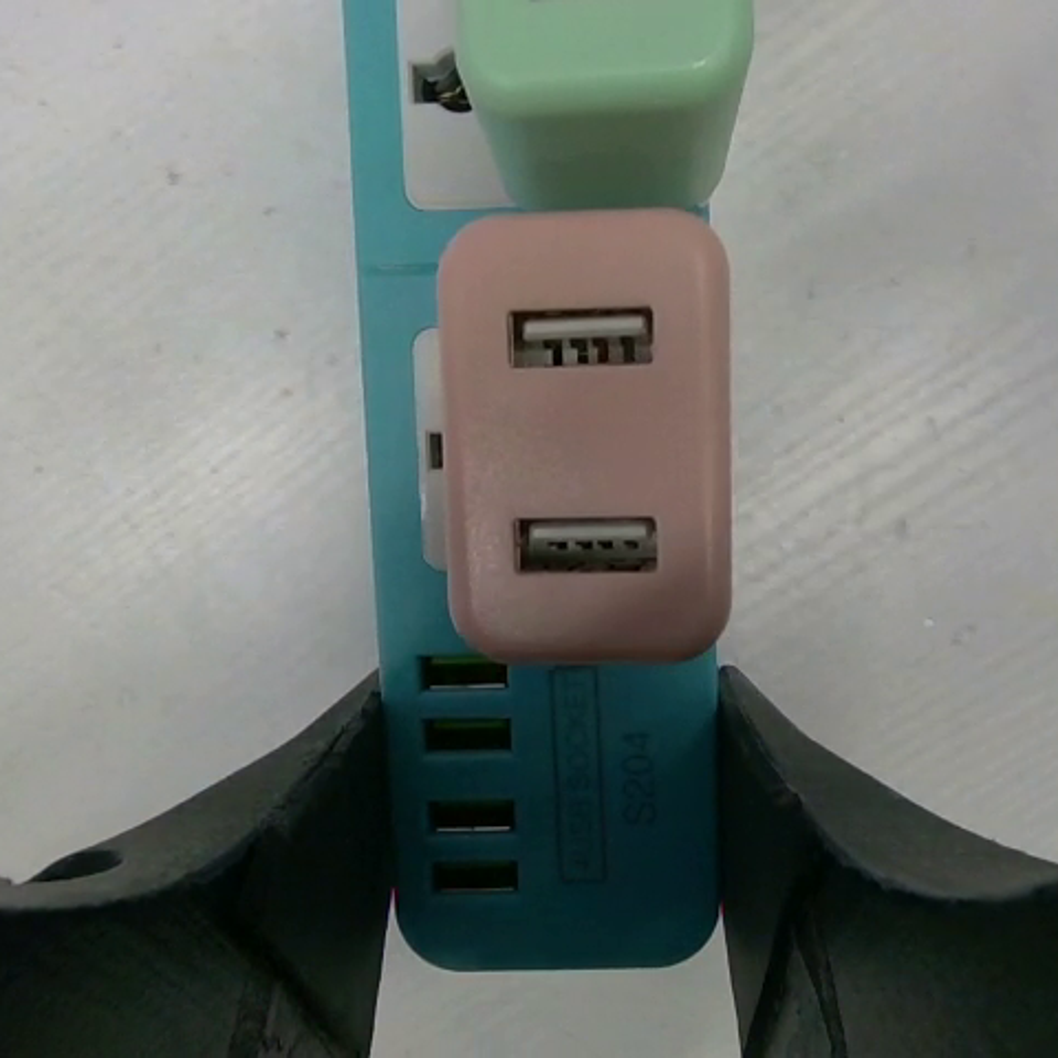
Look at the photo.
Prompt: How far should the pink USB plug located at (585, 320) move left/right, up/down and forward/back, in the camera's frame, to reach where the green plug located at (605, 100) is? Measure in centimetres. Positive means right and down and forward.
Response: +0.2, -1.9, -0.3

Prompt: Would the robot find the pink USB plug located at (585, 320) narrow enough for its fingers, which open to 6.1 centimetres? (yes/no)
Response: Yes

